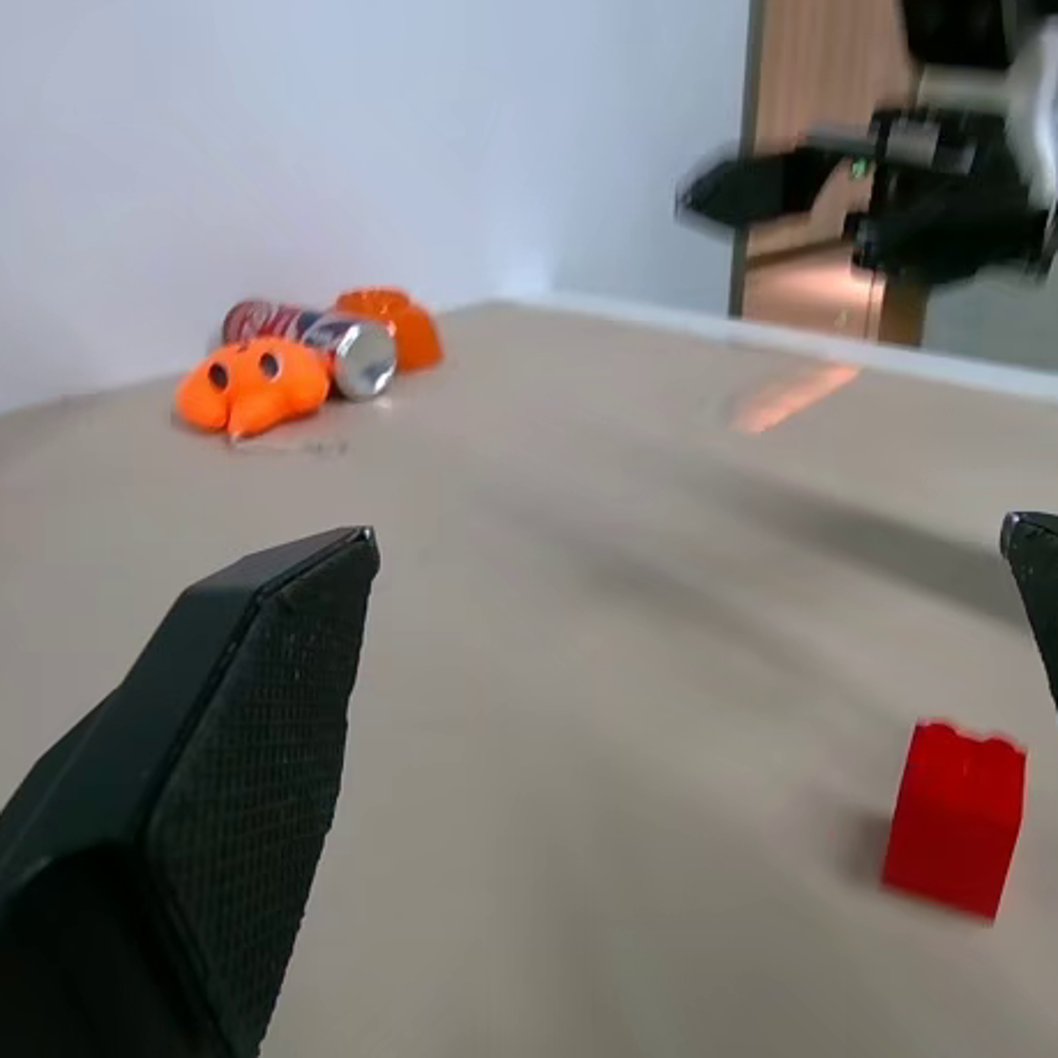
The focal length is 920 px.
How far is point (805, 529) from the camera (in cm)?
45.3
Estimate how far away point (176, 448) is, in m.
0.56
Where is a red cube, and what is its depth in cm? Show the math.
Position in the image: (955, 817)
Edges: (934, 905), (977, 735)
Span in the image = sqrt((977 - 934)**2 + (905 - 735)**2) = 175 px
True span ~ 4.6 cm
Depth = focal length * true span / span in the image = 920 * 4.6 / 175 = 24.2 cm
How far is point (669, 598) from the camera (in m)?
0.39
